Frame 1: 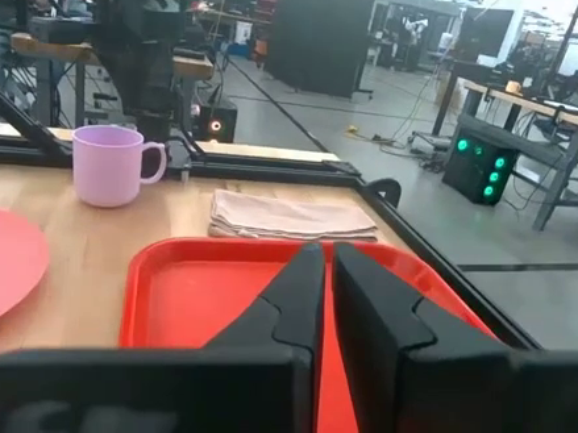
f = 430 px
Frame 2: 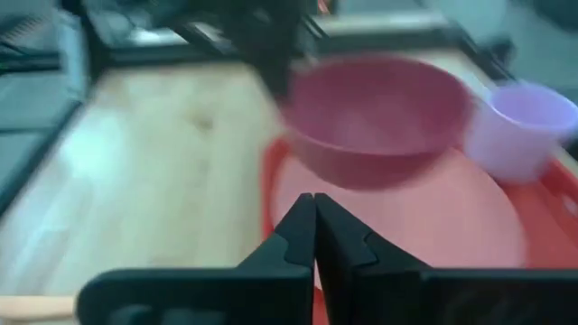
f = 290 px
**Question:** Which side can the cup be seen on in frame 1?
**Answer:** Left

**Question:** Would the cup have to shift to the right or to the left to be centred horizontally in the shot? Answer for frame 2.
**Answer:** Left

